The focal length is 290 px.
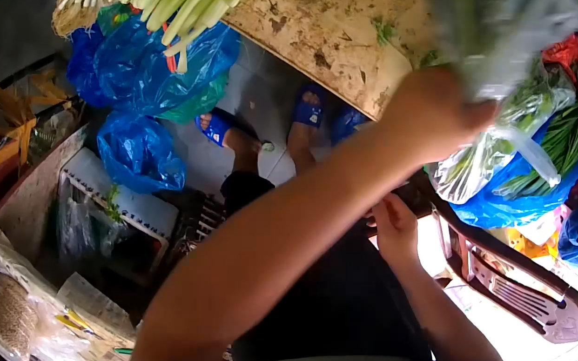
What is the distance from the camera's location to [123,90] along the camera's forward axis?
2.538 ft

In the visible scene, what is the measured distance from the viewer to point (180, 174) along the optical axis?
104.0cm

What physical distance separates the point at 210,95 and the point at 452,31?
730 millimetres

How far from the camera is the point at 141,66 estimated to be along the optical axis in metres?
0.595

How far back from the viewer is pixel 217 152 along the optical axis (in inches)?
43.03

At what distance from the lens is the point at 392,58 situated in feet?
1.562

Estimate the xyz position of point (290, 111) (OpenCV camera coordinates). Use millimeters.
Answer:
(3, -259, 1063)

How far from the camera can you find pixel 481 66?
7.96 inches

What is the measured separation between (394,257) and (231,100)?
0.822 metres

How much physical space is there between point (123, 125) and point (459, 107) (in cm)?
92.0

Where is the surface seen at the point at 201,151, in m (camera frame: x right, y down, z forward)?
(-0.357, -0.108, 1.121)

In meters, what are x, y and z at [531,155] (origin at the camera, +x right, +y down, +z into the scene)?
(0.394, -0.036, 0.344)

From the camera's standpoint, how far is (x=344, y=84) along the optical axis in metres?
0.506

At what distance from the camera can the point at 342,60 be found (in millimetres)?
481

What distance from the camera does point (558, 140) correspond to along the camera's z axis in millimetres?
470
